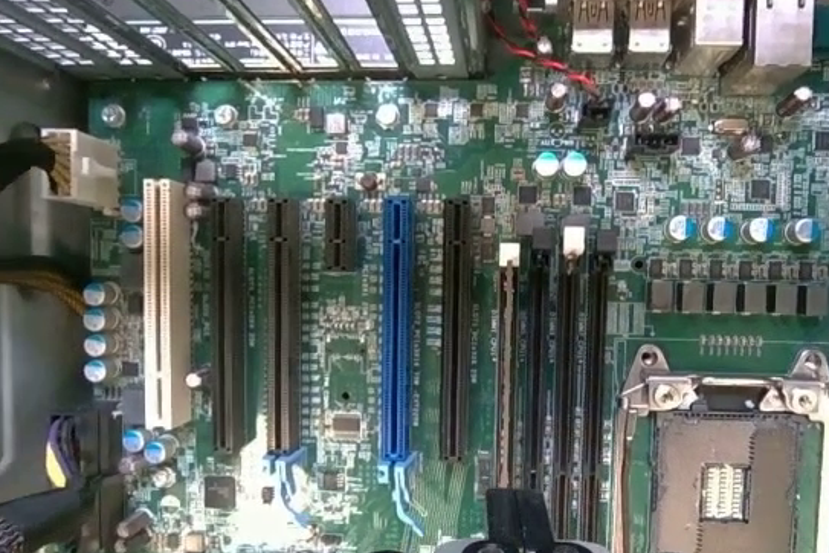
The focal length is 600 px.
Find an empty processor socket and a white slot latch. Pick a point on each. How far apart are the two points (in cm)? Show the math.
Empty processor socket: at (730, 485), depth ≈ 20.9 cm
White slot latch: at (509, 252), depth ≈ 19.7 cm
Offset in the image plane ≈ 11.2 cm
Depth offset = 20.9 - 19.7 = 1.2 cm
Total distance = √(offset in the image plane² + depth offset²) = √(11.2² + 1.2²) = 11.3 cm
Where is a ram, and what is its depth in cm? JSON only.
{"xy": [509, 379], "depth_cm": 21.0}
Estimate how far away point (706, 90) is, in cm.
20.3
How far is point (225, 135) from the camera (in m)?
0.214
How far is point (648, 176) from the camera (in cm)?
20.6
